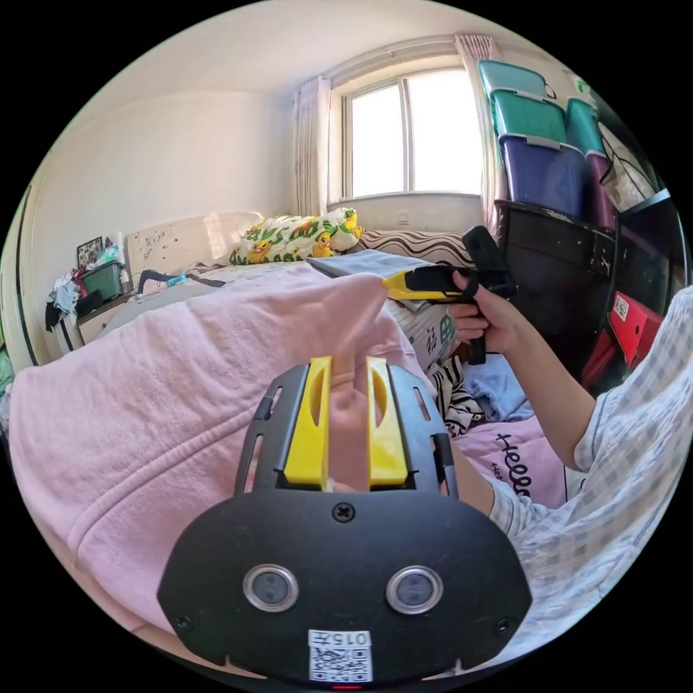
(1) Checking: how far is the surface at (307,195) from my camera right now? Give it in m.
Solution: 2.010m
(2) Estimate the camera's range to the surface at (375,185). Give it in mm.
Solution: 1843mm
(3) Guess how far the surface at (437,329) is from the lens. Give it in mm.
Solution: 546mm
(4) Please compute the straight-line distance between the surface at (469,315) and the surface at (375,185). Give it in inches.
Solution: 98.5in
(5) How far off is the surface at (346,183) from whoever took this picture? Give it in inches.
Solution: 78.9in
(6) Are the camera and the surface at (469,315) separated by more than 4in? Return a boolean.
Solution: True
